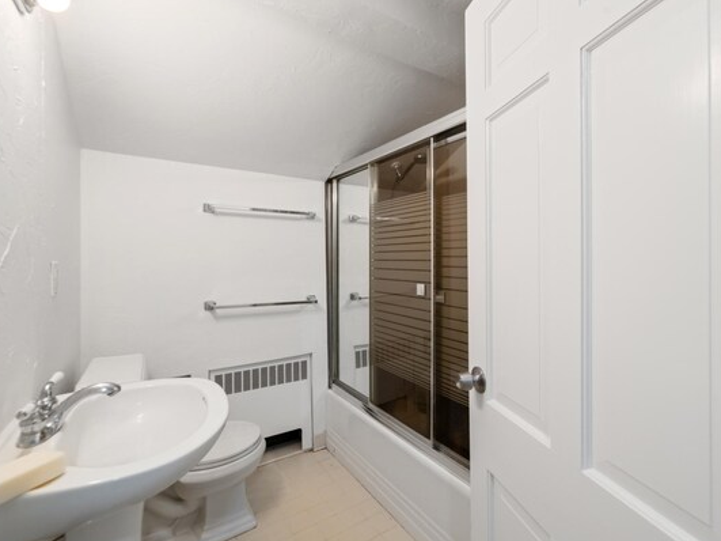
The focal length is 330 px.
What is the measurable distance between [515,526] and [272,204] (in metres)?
1.93

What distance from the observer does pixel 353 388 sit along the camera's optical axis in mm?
2108

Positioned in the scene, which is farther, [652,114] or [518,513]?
[518,513]

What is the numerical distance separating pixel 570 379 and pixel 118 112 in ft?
6.42

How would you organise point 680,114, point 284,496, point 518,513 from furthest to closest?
1. point 284,496
2. point 518,513
3. point 680,114

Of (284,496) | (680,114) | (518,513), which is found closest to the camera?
(680,114)

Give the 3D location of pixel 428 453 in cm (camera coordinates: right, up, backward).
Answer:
(31, -81, -142)

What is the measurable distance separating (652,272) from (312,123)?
5.56ft

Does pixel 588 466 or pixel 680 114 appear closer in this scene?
pixel 680 114

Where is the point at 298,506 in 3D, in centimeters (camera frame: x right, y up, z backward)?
(-31, -120, -165)

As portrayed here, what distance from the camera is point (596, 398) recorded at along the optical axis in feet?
1.69

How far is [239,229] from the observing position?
2005 mm

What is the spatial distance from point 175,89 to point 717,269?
6.02 ft

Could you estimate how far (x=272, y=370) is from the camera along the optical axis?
83.2 inches

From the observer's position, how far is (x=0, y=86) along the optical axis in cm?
68

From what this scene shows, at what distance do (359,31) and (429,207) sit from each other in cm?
75

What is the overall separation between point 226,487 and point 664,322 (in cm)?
165

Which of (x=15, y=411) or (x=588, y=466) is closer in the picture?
(x=588, y=466)

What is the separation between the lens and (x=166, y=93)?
4.91 feet

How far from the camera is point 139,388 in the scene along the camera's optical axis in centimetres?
105

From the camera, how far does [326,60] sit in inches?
56.7

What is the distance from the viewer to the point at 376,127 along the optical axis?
6.24 feet

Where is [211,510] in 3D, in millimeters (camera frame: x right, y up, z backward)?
(-672, -1089, -1484)
